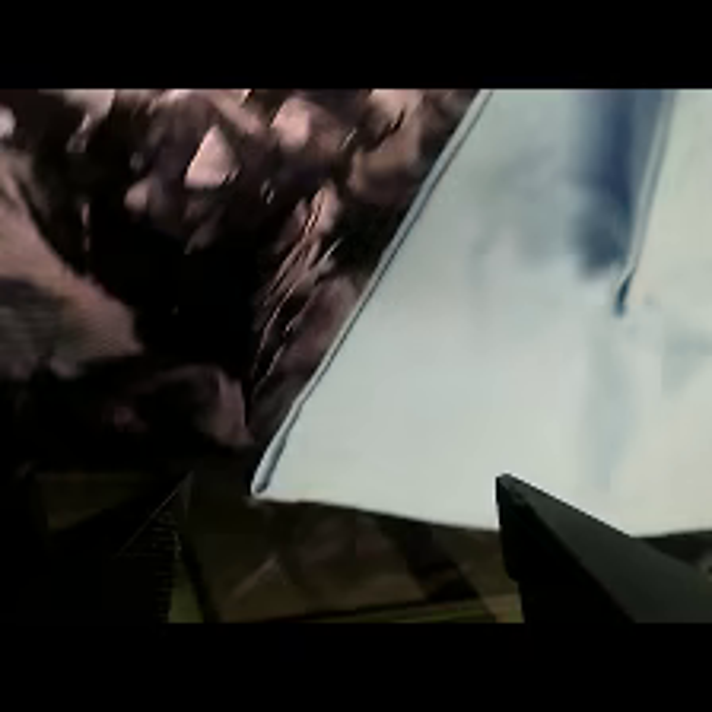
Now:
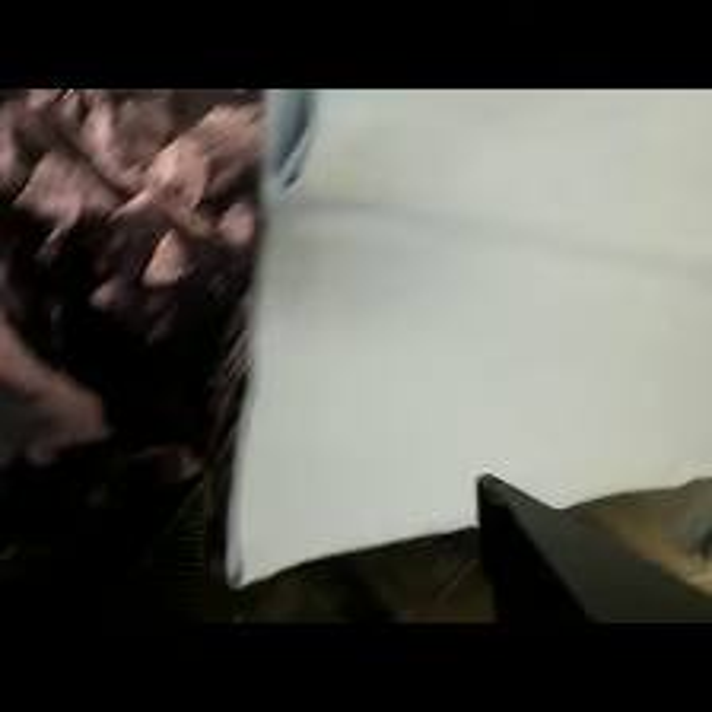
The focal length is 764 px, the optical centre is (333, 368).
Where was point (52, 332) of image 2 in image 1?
[81, 232]
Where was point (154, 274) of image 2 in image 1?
[196, 175]
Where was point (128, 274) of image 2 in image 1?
[167, 173]
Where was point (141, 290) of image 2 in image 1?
[182, 192]
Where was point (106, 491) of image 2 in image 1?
[138, 410]
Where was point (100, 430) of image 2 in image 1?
[132, 345]
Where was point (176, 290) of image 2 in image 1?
[220, 195]
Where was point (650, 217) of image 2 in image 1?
out of view
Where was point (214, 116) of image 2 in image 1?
out of view
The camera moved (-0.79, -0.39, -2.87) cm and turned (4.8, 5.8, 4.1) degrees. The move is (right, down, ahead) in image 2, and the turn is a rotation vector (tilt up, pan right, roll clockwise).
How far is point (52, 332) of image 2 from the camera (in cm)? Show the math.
Same point in image 1: (81, 232)
Lens distortion: small
Without the rotation = (81, 232) rotated by (-4.8, -5.8, -4.1) degrees = (-12, 315)
Disparity in x = -12 - 52 = -64 px
Pixels from centre = -12 - 333 = -345 px
Depth = (focal length * move right - pixels from centre * move ahead) / disparity = (764 * (-0.79) - (-345) * (-2.87)) / (-64) = (-603.56 - 990.15) / (-64) = -1593.71 / (-64) = 24.9 cm
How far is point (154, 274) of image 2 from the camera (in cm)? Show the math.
Same point in image 1: (196, 175)
Lens distortion: small
Without the rotation = (196, 175) rotated by (-4.8, -5.8, -4.1) degrees = (106, 251)
Disparity in x = 106 - 154 = -48 px
Pixels from centre = 106 - 333 = -227 px
Depth = (focal length * move right - pixels from centre * move ahead) / disparity = (764 * (-0.79) - (-227) * (-2.87)) / (-48) = (-603.56 - 651.49) / (-48) = -1255.05 / (-48) = 26.1 cm
